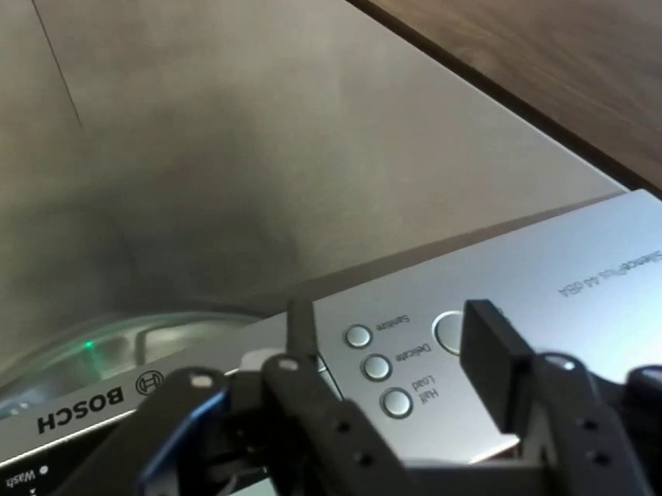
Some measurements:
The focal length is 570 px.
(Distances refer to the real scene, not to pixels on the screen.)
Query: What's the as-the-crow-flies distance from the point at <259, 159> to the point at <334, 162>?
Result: Approx. 49 mm.
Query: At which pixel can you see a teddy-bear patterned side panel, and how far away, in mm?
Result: This photo doesn't show any teddy-bear patterned side panel.
